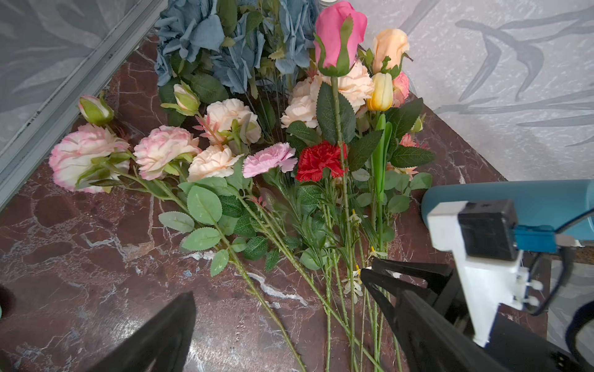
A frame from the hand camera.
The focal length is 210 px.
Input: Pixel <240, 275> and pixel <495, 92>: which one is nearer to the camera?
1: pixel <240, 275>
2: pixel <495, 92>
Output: 1
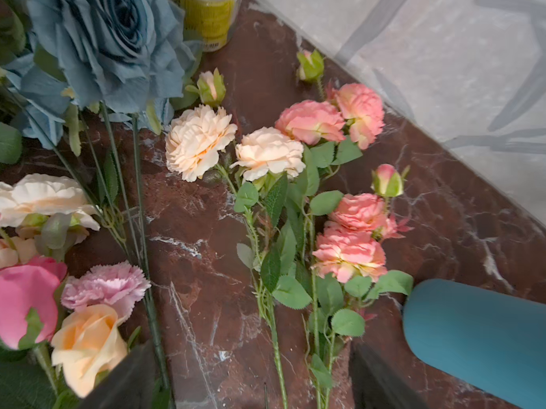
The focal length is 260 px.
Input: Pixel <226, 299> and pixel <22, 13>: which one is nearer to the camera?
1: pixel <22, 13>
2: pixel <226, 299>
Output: 1
